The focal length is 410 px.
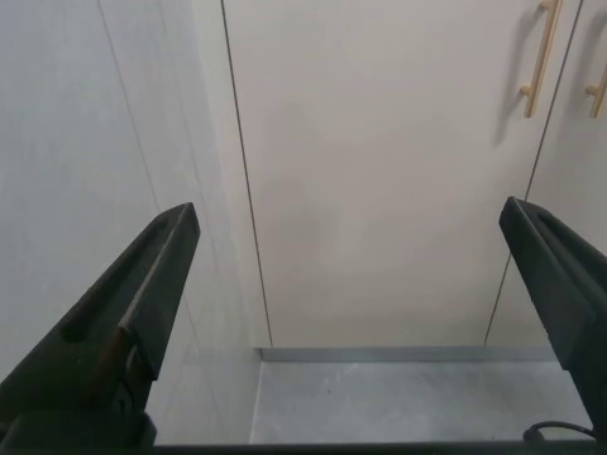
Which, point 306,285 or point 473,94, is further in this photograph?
point 306,285

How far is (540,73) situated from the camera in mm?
573

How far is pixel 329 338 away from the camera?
0.901 meters

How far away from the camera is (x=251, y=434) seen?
30.15 inches

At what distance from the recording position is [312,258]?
2.518 ft

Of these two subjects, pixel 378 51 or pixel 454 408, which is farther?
pixel 454 408

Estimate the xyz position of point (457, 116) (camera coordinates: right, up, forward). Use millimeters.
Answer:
(234, 168, 618)

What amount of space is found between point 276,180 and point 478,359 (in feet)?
1.949

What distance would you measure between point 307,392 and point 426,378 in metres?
0.249

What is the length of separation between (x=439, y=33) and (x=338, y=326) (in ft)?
1.923

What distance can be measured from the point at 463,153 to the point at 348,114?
0.646 ft

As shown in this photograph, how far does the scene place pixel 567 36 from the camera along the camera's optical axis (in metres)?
0.558

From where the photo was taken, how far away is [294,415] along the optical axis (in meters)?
0.784

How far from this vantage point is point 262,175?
0.678 meters

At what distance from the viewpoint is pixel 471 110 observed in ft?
2.010

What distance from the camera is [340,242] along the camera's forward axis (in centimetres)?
74.6

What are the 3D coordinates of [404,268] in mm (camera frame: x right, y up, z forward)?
(192, -79, 778)

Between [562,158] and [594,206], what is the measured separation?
0.413 feet

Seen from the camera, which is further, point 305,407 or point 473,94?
point 305,407

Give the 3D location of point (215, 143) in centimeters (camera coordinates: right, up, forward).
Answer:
(-13.6, 13.0, 64.9)

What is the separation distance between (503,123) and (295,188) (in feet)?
1.124
